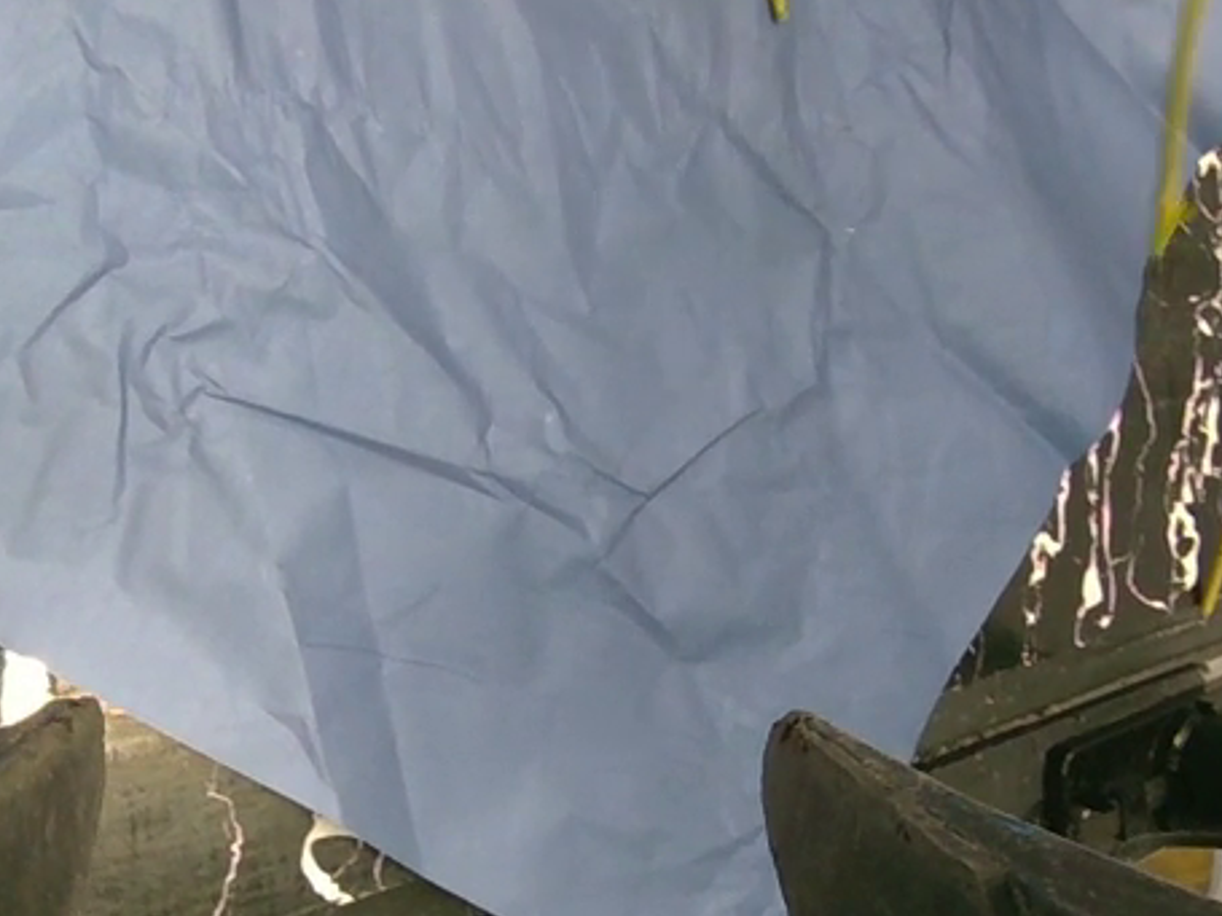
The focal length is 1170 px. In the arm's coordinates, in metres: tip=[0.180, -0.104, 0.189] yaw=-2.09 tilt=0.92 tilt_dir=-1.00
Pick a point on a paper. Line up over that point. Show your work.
Paper: at (431, 337)
Where the gripper would land: (94, 605)
Offset right in the picture ≈ 0.099 m
Offset up in the picture ≈ 0.072 m
Picture right, in the arm's axes = (cos(yaw), sin(yaw)) = (cos(-2.09), sin(-2.09)) = (-0.496, -0.868)
Picture up, in the arm's axes = (-sin(yaw), cos(yaw)) = (0.868, -0.496)
Move = offset right × picture right + offset up × picture up = 0.099 × (-0.496, -0.868) + 0.072 × (0.868, -0.496) = (0.013, -0.122) m
Goal = tip + move = (0.180, -0.104) + (0.013, -0.122) = (0.193, -0.226) m
Distance to move = √(0.013² + (-0.122)²) = 0.123 m
Lined up before moving (within 0.02 m)? 0.123 ≥ 0.02, so no
